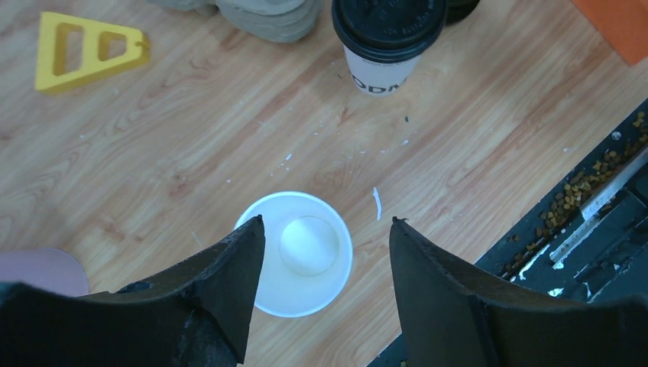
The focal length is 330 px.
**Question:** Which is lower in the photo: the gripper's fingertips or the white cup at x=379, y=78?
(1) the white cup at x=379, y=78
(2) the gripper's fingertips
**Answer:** 2

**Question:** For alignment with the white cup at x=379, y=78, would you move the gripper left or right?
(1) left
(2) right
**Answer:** 2

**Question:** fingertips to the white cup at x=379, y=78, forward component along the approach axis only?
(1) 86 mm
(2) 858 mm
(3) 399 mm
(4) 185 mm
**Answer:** 4

